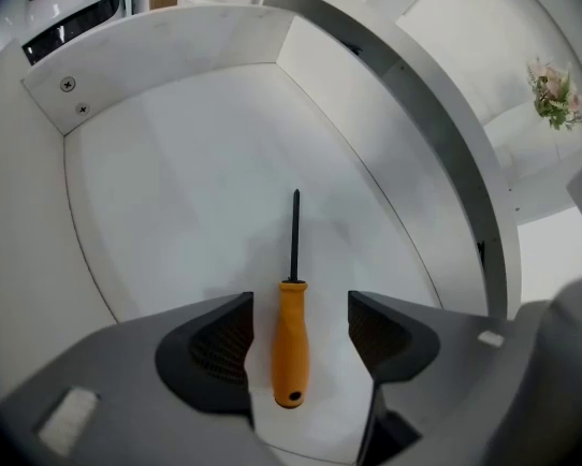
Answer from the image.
**If you measured from the camera, would the spot at pixel (x=421, y=210) or the spot at pixel (x=295, y=253) be closer? Return JSON.**
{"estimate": "spot at pixel (x=295, y=253)"}

**If you measured from the camera, would the spot at pixel (x=394, y=294) or the open drawer @ (x=168, y=204) be closer? Return JSON.**
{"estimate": "open drawer @ (x=168, y=204)"}

**If you measured from the camera, would the spot at pixel (x=182, y=111) or the spot at pixel (x=378, y=116) be closer? Return JSON.**
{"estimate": "spot at pixel (x=182, y=111)"}

**If you measured from the camera, would the spot at pixel (x=398, y=245) or the spot at pixel (x=174, y=175) be closer? Return JSON.**
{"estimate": "spot at pixel (x=174, y=175)"}

**Compute the norm of the vector from the open drawer @ (x=168, y=204) to the spot at pixel (x=174, y=175). Report lengths in mm. Return JSON.**
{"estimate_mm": 24}

**Could you tell me how far apart the spot at pixel (x=182, y=111) and the spot at pixel (x=378, y=116) really are, in mm? Return JSON.**
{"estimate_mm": 204}

**From the spot at pixel (x=295, y=253), how far is the spot at pixel (x=421, y=210), in mm? Return JSON.**
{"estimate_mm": 164}

**Please compute the straight-line distance between the spot at pixel (x=398, y=245) and the spot at pixel (x=394, y=294). Report lengths in mm. Return JSON.**
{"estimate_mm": 62}

